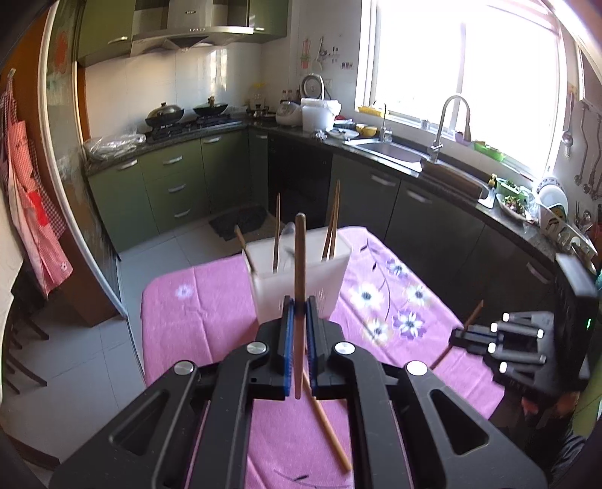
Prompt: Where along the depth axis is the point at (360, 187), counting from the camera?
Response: Depth: 42.0 in.

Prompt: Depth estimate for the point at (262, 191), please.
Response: That's 71.9 in.

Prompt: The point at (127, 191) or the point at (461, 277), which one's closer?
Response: The point at (461, 277) is nearer the lens.

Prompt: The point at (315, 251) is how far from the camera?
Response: I'd say 13.4 in.

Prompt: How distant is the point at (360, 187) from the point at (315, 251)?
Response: It's about 32.7 in.

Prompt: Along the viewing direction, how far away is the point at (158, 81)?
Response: About 51.0 in.

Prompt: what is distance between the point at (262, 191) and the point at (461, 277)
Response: The distance is about 60.4 in.

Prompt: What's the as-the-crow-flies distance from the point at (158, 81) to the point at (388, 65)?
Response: Around 71.6 in.

